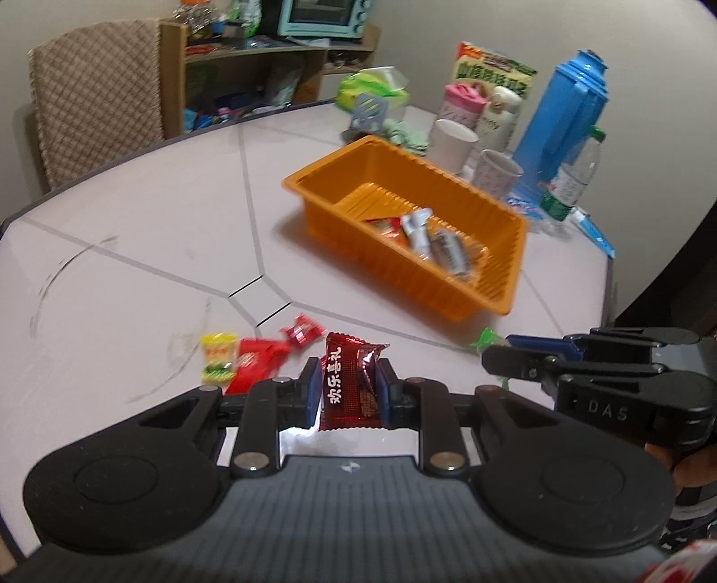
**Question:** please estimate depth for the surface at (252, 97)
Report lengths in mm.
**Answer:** 1220 mm.

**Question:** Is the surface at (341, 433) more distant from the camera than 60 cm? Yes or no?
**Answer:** No.

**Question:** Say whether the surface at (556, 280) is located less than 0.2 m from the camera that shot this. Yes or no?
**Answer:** No.

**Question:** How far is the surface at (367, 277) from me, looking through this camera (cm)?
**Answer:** 38.1 cm.

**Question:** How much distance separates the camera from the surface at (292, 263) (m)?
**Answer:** 0.372 m.

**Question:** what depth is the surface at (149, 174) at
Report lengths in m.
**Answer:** 0.422 m.

